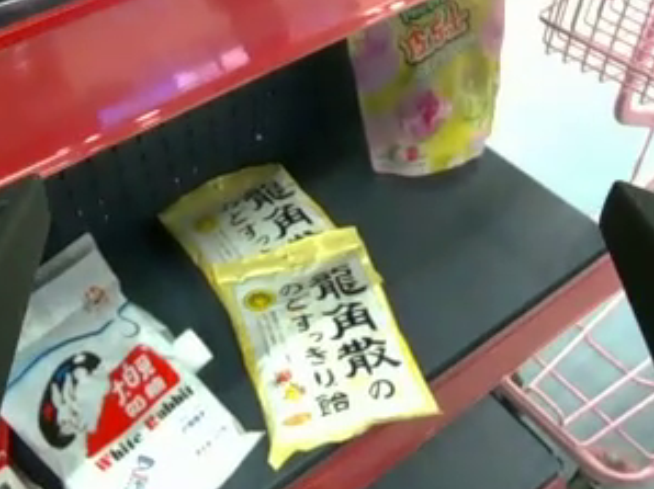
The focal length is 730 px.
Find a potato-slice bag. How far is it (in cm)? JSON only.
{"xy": [332, 367], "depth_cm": 57.0}
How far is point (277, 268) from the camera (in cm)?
64.3
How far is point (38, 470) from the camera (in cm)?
54.3
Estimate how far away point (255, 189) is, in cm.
71.0
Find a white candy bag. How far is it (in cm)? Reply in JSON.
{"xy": [141, 444], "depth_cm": 52.9}
